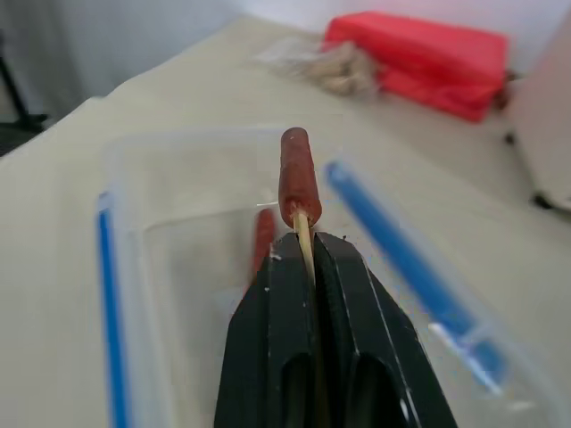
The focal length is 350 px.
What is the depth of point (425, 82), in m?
0.447
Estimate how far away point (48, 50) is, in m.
0.912
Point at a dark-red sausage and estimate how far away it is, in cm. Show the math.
Pixel: (298, 185)
Edges: (279, 181), (314, 174)
Size in pixels = √((314 - 279)² + (181 - 174)²) = 36 px
Actual size ≈ 1.3 cm
Distance = focal length · actual size / size in pixels = 350 · 1.3 / 36 = 12.6 cm
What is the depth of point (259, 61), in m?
0.505
